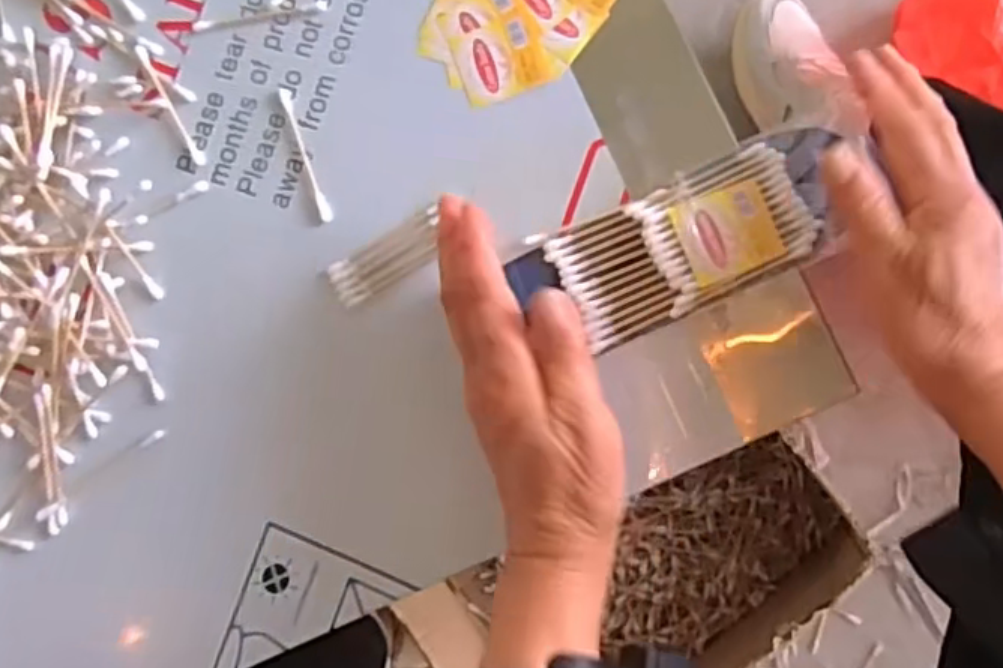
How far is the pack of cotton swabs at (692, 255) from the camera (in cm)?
41.2
